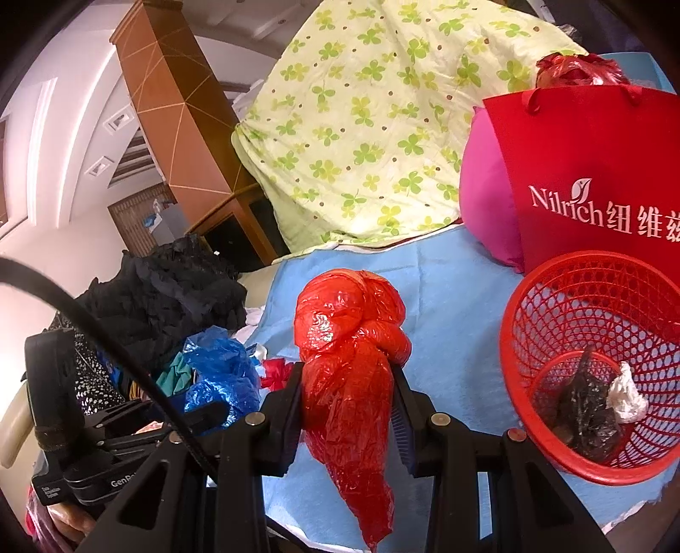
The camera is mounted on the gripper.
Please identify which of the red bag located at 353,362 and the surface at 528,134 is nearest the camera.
That's the red bag located at 353,362.
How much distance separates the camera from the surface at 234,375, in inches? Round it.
That's 8 inches.
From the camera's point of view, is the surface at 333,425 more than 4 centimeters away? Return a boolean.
True
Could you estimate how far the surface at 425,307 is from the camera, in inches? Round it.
About 19 inches.
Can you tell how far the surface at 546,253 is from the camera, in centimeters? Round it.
32 centimeters or so.
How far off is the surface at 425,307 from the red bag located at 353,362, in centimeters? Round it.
Best guess: 42 centimeters.
